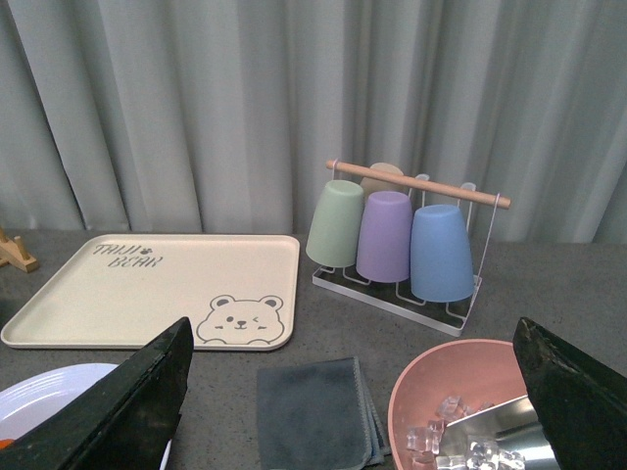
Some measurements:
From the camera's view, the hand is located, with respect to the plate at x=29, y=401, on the right.
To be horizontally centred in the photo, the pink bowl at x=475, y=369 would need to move left.
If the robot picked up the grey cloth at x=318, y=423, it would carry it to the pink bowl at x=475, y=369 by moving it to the right in the frame.
